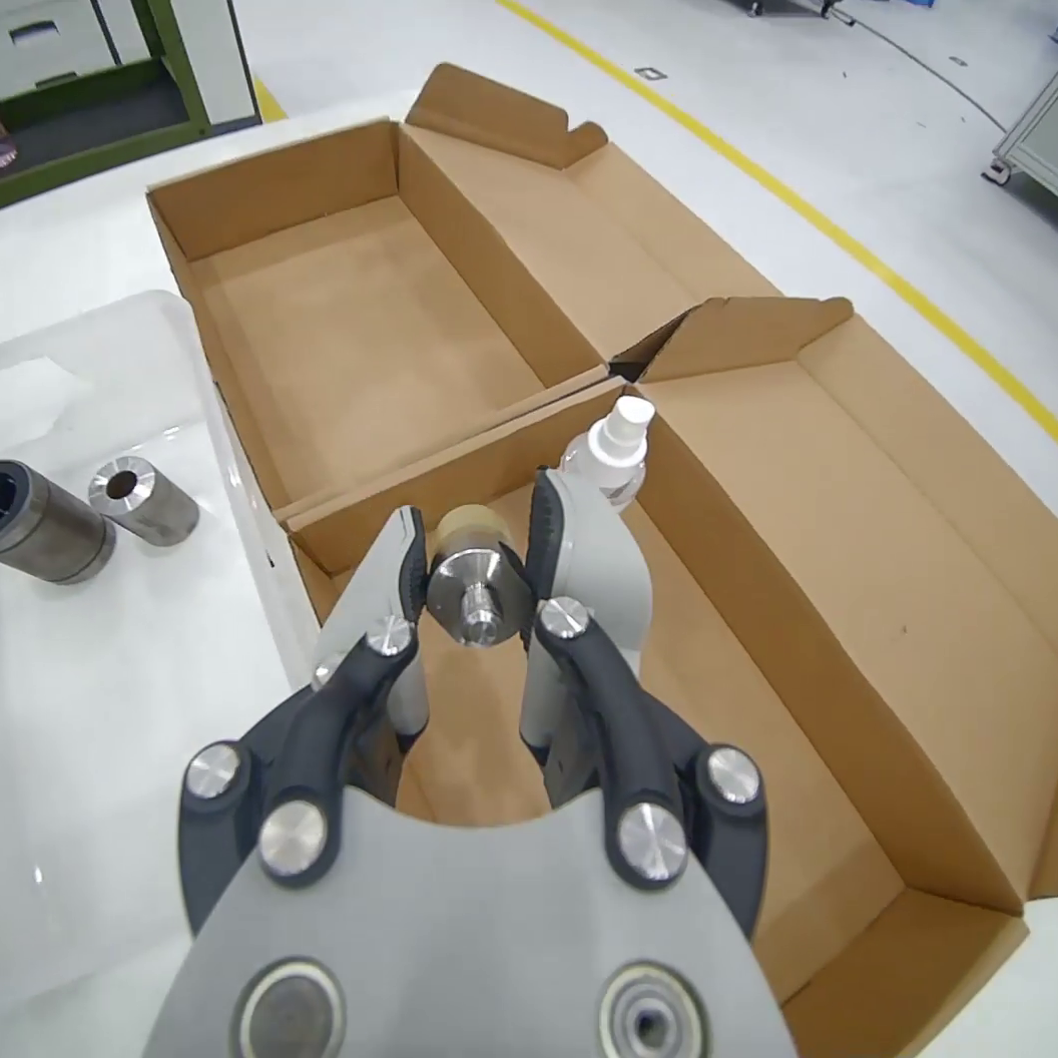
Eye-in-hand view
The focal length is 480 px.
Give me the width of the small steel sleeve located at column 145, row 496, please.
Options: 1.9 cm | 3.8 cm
3.8 cm
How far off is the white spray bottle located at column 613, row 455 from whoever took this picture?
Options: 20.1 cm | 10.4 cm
20.1 cm
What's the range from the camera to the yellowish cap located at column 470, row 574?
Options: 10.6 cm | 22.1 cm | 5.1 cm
10.6 cm
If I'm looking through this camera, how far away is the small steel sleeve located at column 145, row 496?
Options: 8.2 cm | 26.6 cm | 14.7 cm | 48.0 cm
26.6 cm
